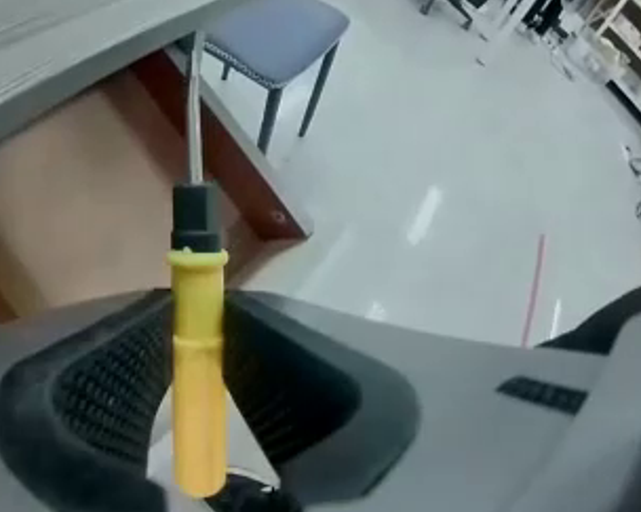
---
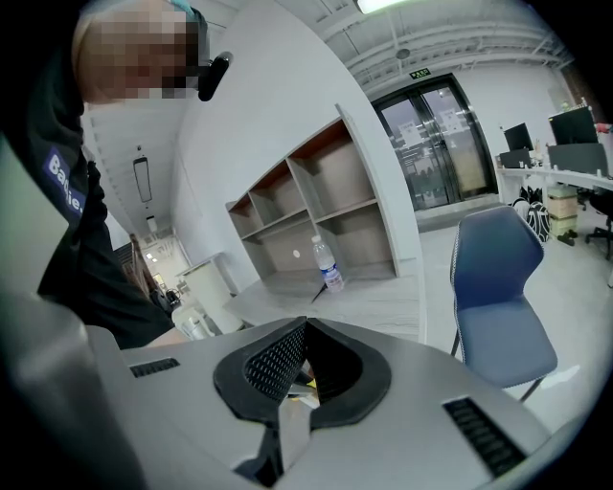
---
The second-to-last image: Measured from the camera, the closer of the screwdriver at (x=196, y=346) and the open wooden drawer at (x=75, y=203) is the screwdriver.
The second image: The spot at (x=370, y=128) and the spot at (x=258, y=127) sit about 58.3 centimetres from each other.
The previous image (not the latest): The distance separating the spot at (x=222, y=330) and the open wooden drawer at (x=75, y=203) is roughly 15.5 centimetres.
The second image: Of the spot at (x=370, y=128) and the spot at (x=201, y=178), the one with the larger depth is the spot at (x=201, y=178).
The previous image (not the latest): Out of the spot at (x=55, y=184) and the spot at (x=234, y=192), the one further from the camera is the spot at (x=234, y=192).
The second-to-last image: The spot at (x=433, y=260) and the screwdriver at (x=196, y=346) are 111.8 centimetres apart.
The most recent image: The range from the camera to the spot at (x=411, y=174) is 222.1 centimetres.
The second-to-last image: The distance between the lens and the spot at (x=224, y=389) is 11.4 centimetres.
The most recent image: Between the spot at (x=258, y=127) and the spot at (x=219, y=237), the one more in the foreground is the spot at (x=258, y=127).
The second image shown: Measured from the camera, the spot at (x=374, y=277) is 51.4 centimetres away.
